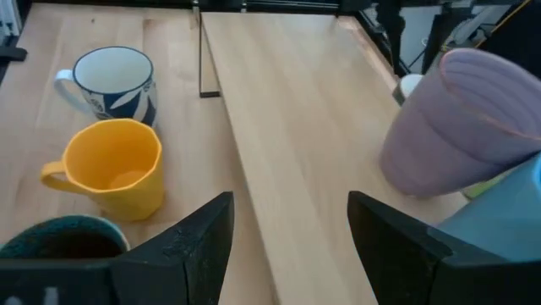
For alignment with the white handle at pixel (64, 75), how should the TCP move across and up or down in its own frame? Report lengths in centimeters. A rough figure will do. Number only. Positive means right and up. (-25, 3)
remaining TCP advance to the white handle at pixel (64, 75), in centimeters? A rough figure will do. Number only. 23
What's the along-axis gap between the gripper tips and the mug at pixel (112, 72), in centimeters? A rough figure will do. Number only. 26
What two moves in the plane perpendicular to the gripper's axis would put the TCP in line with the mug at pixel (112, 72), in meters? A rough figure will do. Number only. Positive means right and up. (-0.21, 0.03)
